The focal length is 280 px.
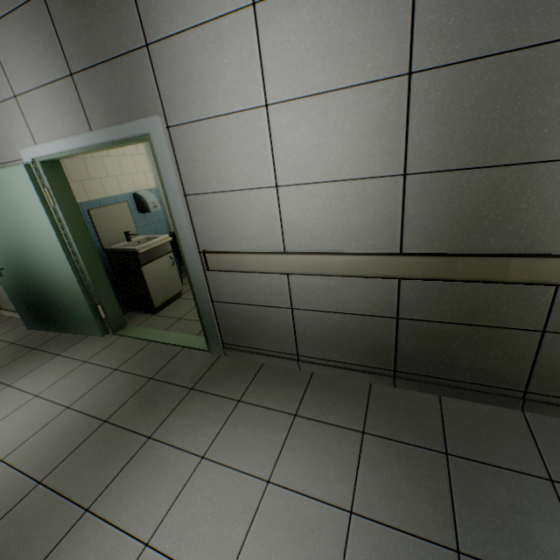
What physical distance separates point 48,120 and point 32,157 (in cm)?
48

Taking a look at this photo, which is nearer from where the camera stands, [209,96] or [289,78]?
[289,78]

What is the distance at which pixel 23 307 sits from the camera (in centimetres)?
377

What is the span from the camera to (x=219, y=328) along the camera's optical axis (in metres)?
2.79

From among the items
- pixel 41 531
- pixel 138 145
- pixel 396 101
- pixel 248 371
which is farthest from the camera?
pixel 138 145

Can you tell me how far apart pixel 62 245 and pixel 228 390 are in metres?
2.42

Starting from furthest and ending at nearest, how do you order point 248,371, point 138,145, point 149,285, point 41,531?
1. point 138,145
2. point 149,285
3. point 248,371
4. point 41,531

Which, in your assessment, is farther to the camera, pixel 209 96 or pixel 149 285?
pixel 149 285

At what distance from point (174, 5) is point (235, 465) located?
293 cm

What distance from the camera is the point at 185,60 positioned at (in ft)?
5.99

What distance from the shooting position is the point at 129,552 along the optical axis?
4.89ft

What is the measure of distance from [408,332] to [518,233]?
890 mm

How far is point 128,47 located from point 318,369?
9.29 feet

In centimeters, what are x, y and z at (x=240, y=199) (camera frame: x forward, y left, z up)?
(210, 30, 61)

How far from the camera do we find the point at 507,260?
1.57m

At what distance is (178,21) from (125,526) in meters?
3.03

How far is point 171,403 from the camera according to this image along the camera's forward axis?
7.89 ft

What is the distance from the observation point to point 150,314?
3977 millimetres

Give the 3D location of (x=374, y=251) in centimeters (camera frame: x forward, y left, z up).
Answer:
(188, -64, 19)

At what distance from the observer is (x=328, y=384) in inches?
93.5

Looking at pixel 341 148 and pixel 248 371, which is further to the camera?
pixel 248 371

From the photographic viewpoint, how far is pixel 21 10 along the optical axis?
83.7 inches

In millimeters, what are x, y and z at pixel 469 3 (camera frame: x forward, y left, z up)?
(1251, -846, 1237)
